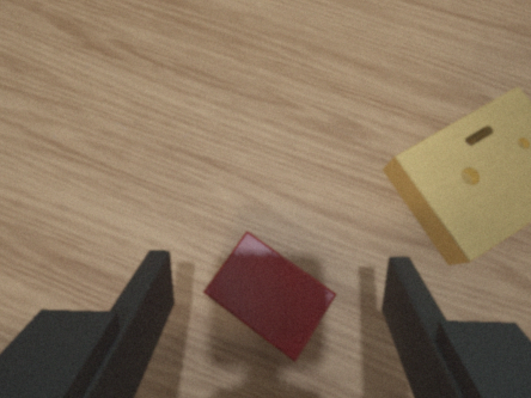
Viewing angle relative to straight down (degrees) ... 13
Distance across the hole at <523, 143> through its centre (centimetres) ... 0.5
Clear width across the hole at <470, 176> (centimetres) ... 0.8
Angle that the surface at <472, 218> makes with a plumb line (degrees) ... 90
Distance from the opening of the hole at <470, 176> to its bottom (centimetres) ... 0.6
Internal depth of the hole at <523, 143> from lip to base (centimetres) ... 0.4
